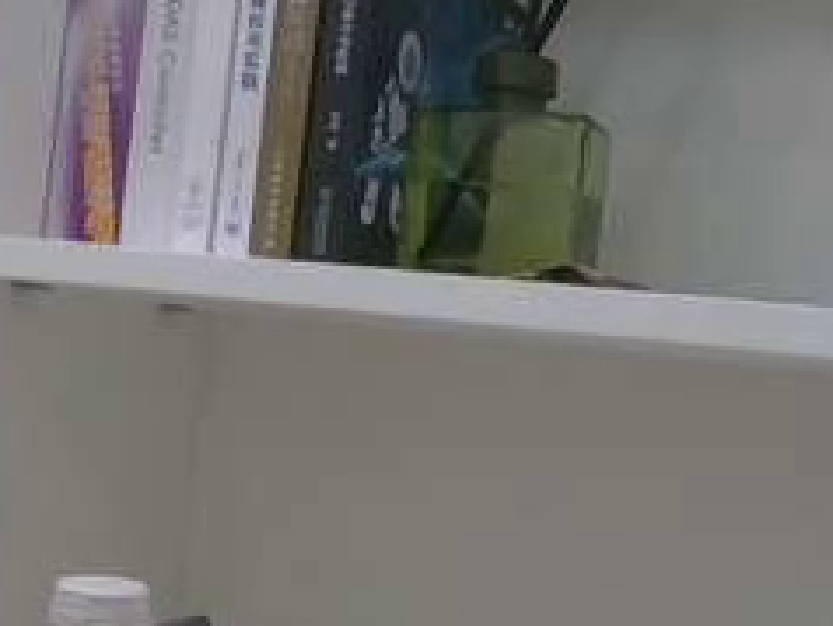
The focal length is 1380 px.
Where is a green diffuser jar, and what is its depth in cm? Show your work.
Position in the image: (509, 169)
Endpoints: (411, 155), (603, 171)
Size in pixels = √((603 - 411)² + (171 - 155)²) = 193 px
Actual size ≈ 9.3 cm
Distance from the camera = focal length · actual size / size in pixels = 1380 · 9.3 / 193 = 66.5 cm
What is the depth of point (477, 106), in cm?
67.4
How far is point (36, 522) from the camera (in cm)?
68.6
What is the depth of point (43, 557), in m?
0.692
